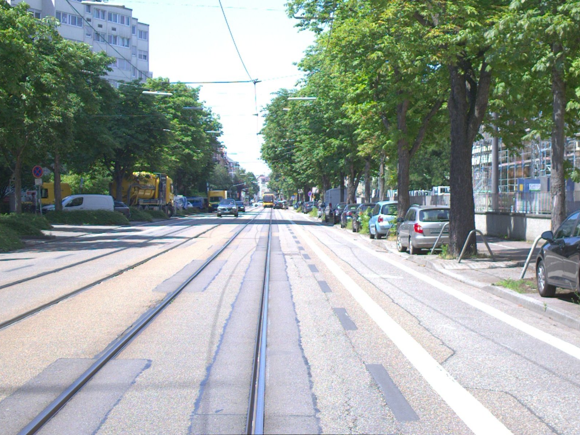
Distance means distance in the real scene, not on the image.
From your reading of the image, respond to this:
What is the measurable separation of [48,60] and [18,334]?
2842cm

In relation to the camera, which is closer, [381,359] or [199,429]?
[199,429]

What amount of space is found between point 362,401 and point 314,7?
36589 millimetres

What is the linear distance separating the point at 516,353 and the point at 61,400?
17.5 feet

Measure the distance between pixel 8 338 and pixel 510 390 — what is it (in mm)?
5712

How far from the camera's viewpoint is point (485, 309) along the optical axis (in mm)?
18072

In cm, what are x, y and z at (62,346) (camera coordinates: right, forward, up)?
(-230, 1259, -130)

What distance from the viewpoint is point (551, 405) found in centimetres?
951

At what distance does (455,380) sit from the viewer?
10.6 m

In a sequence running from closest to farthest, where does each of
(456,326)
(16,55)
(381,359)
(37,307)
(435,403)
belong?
(435,403), (381,359), (456,326), (37,307), (16,55)

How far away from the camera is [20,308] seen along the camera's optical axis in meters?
17.1

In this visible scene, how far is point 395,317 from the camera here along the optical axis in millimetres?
16149

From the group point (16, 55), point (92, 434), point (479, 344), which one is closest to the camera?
point (92, 434)

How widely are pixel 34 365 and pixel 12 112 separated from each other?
37.7 m

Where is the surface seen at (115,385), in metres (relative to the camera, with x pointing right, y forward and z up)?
(-1.41, 10.03, -1.34)

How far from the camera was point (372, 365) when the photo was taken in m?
11.3

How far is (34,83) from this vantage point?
4073cm

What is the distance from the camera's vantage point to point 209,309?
55.9 feet

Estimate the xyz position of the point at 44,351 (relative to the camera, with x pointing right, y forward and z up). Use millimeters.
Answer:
(-2404, 12151, -1303)

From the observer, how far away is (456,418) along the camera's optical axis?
8.60 metres

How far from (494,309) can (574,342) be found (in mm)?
3998

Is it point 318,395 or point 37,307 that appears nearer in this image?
point 318,395

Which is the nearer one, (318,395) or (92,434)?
(92,434)
